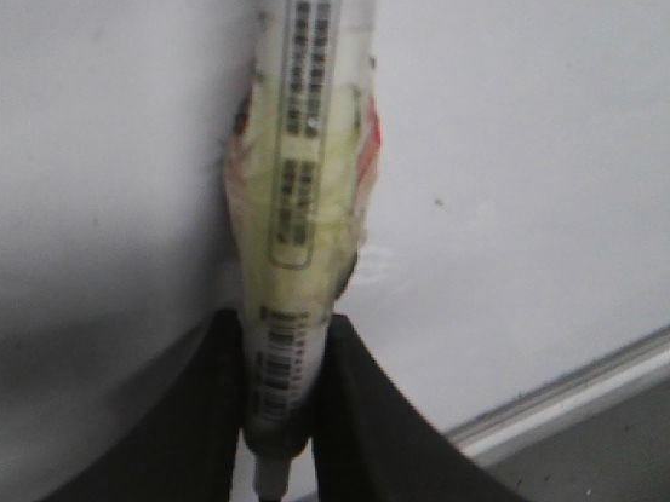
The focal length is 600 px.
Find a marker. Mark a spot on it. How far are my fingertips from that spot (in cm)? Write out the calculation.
Where the fingertips would meet: pixel (280, 357), depth ≈ 11.6 cm
Marker: pixel (304, 142), depth ≈ 7.6 cm
Ahead = object depth - fingertip depth = 7.6 - 11.6 = -4.0 cm
Right of the fingertips ≈ 0.3 cm
Down from the fingertips ≈ -3.9 cm
Distance = √(ahead² + right² + down²) = √((-4.0)² + 0.3² + (-3.9)²) = 5.6 cm
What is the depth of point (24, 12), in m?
0.09
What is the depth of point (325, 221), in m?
0.08
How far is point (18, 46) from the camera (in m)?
0.09
